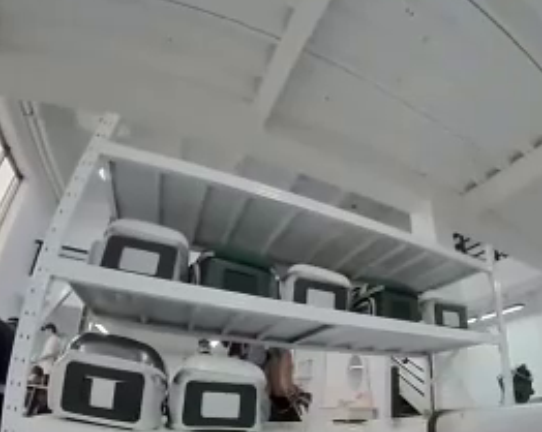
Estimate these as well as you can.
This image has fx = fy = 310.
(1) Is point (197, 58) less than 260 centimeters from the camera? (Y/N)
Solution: Y
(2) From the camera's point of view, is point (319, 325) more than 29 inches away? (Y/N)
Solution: Y
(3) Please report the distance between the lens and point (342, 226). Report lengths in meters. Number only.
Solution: 1.267
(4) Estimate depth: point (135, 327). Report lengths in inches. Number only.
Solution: 49.0
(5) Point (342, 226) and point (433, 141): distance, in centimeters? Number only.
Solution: 130.6
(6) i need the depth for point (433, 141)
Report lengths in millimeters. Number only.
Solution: 2068
